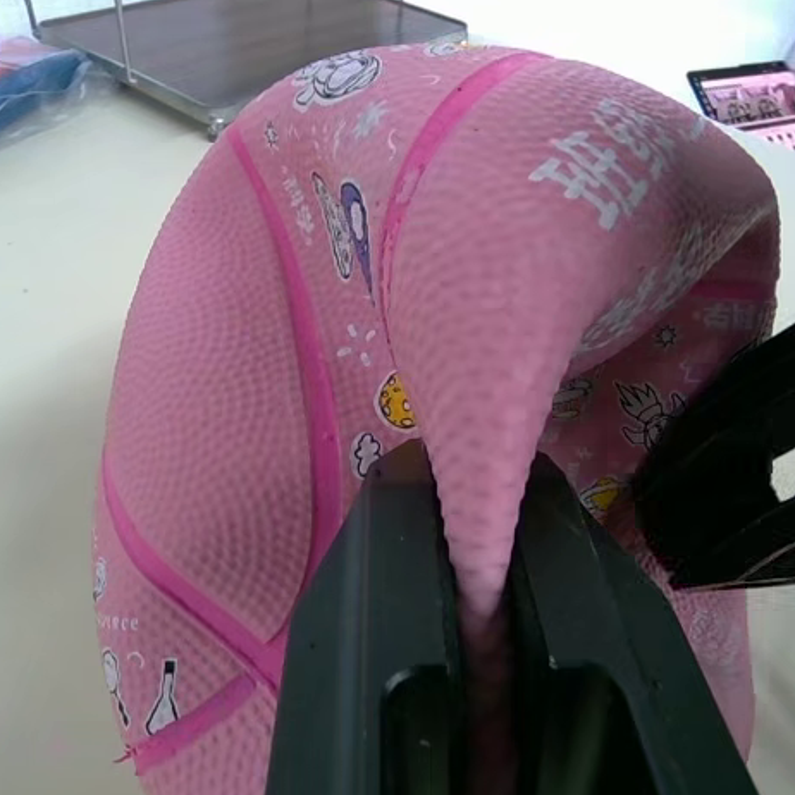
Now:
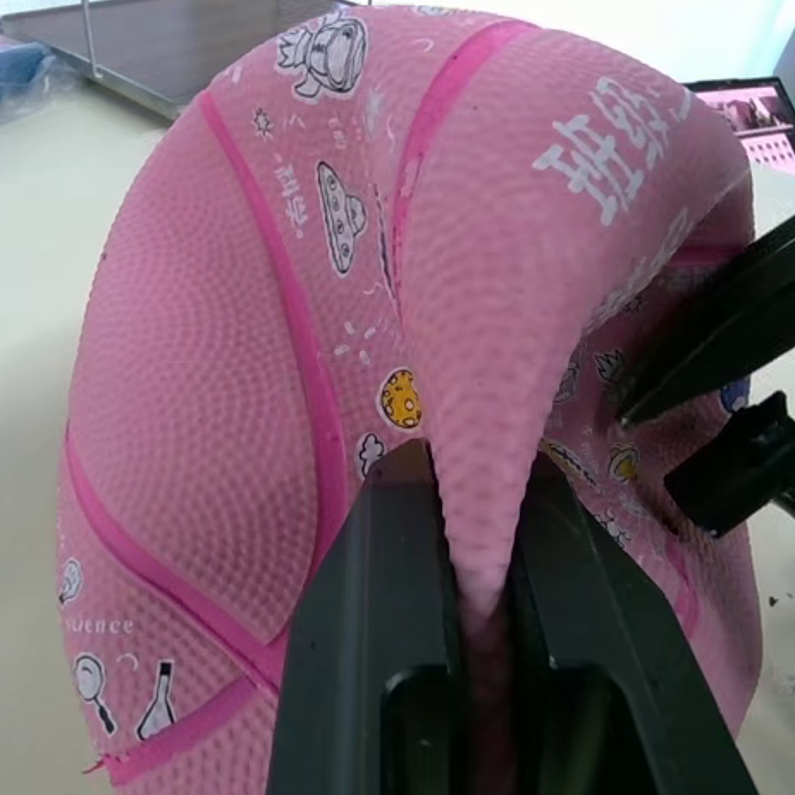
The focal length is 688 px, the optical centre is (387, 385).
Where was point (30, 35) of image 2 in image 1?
[67, 41]
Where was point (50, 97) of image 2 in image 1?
[86, 102]
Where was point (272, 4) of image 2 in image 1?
[305, 0]
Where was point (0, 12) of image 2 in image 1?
[38, 19]
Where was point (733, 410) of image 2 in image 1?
moved
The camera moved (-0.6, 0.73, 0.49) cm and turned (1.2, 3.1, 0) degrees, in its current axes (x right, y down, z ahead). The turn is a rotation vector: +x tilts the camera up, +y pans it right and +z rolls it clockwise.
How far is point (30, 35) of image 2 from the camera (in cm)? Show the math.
Match in image 1: (67, 41)
Lens distortion: small
Corrected for the turn = (67, 41) rotated by (-1.2, -3.1, 0) degrees = (24, 50)
Disparity in y = 50 - 35 = 15 px
Pixels from centre = 50 - 385 = -335 px
Depth = (focal length × move down - pixels from centre × move ahead) / disparity = (688 × 0.73 - (-335) × 0.49) / 15 = (502.24 - (-164.15)) / 15 = 666.39 / 15 = 44.4 cm
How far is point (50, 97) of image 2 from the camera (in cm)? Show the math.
Match in image 1: (86, 102)
Lens distortion: small
Corrected for the turn = (86, 102) rotated by (-1.2, -3.1, 0) degrees = (43, 112)
Disparity in y = 112 - 97 = 15 px
Pixels from centre = 112 - 385 = -273 px
Depth = (focal length × move down - pixels from centre × move ahead) / disparity = (688 × 0.73 - (-273) × 0.49) / 15 = (502.24 - (-133.77)) / 15 = 636.01 / 15 = 42.4 cm
